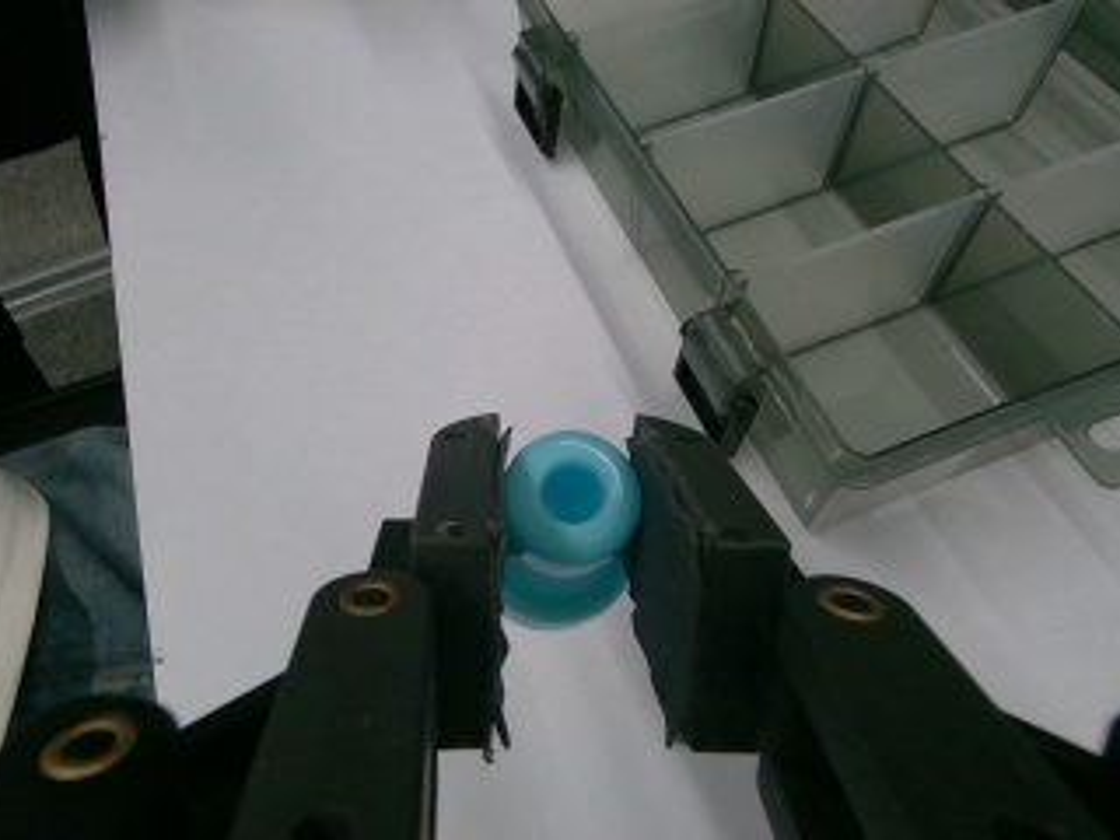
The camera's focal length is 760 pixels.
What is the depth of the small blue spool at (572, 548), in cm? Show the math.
Real size ≈ 2.6 cm
Edges: (572, 432), (572, 624)
Size in pixels = 624 − 432 = 192 px
Distance from the camera = focal length × real size ÷ size in pixels = 760 × 2.6 ÷ 192 = 10.3 cm
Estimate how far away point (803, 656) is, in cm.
6.5
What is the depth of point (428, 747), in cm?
5.5
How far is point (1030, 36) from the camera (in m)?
0.205
